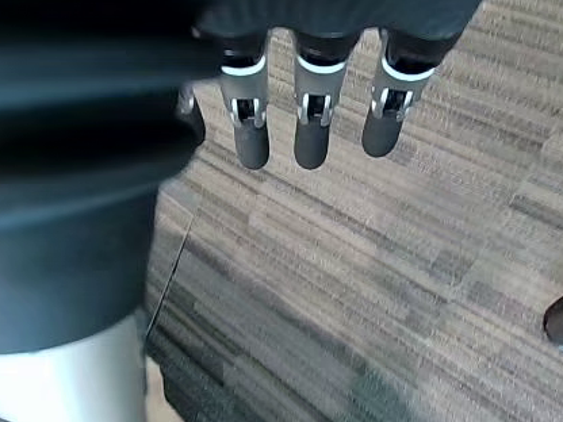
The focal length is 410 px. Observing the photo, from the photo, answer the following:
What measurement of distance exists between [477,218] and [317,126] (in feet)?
1.377

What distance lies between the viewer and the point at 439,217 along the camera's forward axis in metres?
0.550

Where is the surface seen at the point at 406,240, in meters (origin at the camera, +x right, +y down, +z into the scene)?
(0.176, 0.041, 0.570)

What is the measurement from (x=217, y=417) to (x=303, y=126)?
0.698 meters

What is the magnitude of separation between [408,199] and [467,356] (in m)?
0.226

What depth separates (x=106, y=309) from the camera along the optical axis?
6.0 cm

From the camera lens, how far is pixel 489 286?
1.683 ft

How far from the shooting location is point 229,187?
2.428ft

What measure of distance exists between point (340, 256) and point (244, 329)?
0.225 m

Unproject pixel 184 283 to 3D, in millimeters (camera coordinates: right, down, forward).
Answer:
(-190, 142, 794)

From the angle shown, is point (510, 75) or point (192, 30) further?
point (510, 75)

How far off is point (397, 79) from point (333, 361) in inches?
21.40

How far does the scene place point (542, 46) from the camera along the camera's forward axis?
506 millimetres

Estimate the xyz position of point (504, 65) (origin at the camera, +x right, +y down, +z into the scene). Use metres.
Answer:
(0.274, -0.177, 0.526)

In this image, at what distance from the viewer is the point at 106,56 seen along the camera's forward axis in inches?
1.93

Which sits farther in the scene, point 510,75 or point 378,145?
point 510,75

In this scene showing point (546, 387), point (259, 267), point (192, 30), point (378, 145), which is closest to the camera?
point (192, 30)

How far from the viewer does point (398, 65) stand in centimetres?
13.5

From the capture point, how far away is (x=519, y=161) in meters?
0.506

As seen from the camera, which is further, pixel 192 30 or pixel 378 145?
pixel 378 145

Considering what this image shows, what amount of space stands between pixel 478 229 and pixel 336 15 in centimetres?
51.0

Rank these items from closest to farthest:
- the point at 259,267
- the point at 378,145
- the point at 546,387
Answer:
the point at 378,145, the point at 546,387, the point at 259,267

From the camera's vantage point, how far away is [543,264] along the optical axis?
48.4 cm
